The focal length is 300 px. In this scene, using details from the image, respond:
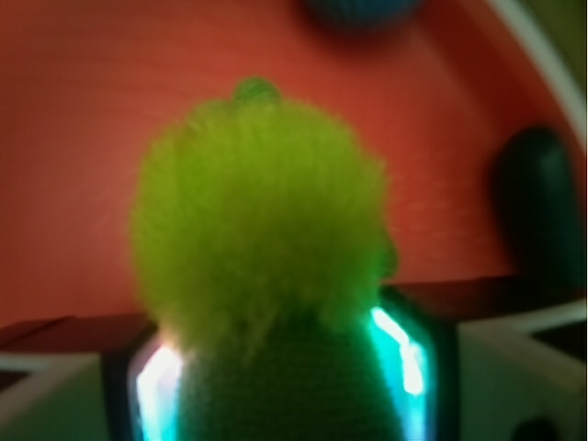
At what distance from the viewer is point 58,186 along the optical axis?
9.4 centimetres

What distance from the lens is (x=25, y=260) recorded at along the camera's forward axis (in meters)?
0.093

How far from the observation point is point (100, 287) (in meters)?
0.095

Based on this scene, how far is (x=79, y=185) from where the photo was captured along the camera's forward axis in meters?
0.095

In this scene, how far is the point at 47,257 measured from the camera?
9.4cm
